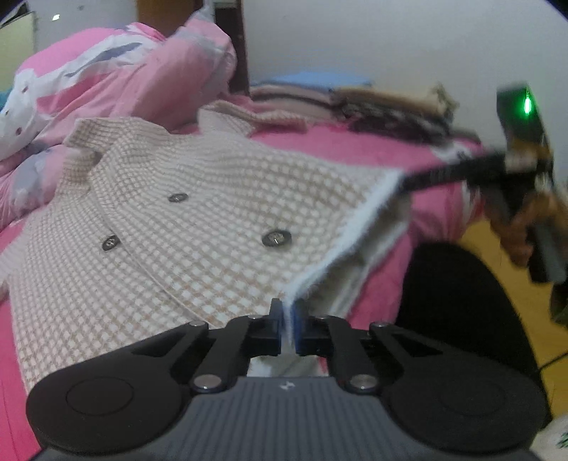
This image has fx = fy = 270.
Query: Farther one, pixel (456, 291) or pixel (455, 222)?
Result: Pixel (455, 222)
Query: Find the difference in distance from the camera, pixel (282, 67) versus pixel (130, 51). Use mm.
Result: Around 1055 mm
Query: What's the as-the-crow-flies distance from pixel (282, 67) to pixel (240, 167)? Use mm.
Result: Around 1676 mm
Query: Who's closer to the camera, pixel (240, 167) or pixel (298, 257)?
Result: Pixel (298, 257)
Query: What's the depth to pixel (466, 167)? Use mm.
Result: Around 194 mm
